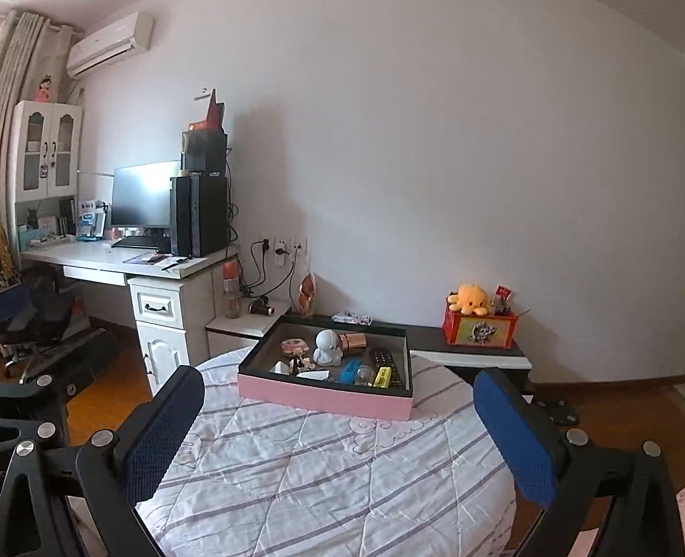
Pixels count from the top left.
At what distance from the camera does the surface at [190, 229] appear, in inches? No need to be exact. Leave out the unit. 51
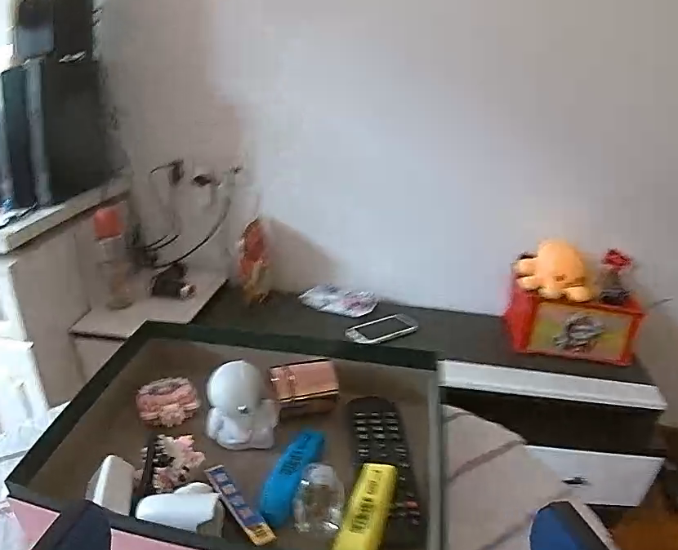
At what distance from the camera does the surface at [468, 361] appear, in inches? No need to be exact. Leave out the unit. 44
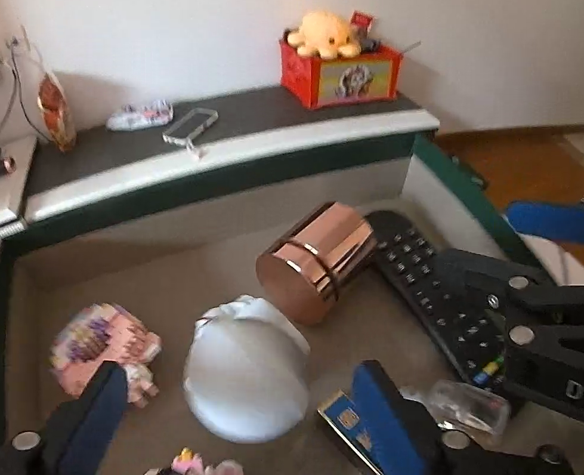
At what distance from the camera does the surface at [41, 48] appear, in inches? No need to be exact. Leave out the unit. 28
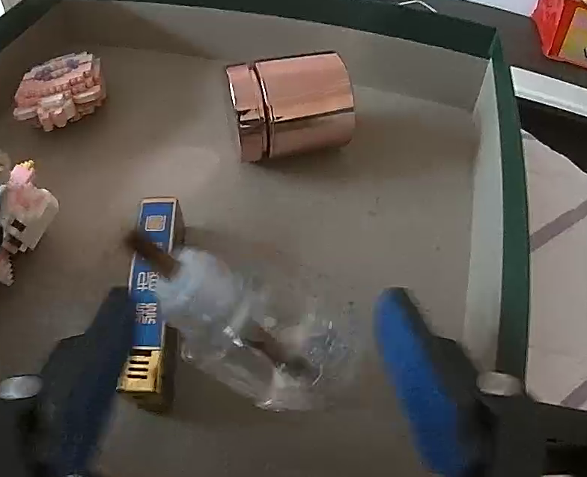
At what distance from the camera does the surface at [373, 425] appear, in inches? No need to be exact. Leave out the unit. 6
